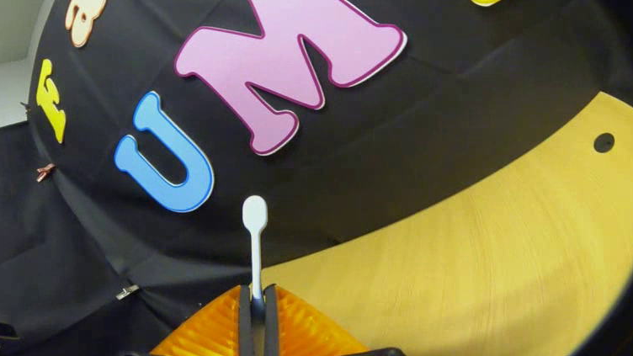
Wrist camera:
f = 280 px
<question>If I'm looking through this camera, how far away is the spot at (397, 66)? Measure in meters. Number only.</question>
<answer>0.381</answer>
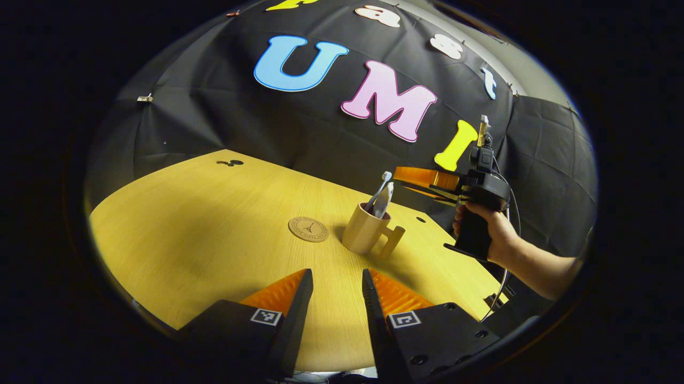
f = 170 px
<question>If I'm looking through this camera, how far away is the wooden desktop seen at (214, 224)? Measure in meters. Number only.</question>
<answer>0.240</answer>
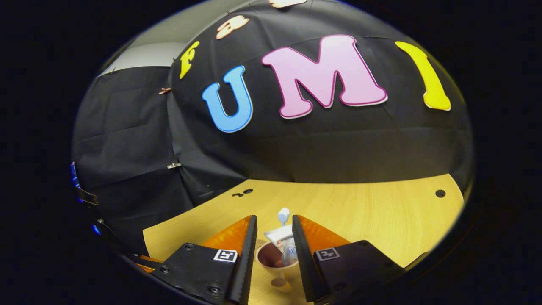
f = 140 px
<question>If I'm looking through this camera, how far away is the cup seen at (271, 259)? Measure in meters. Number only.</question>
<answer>0.174</answer>
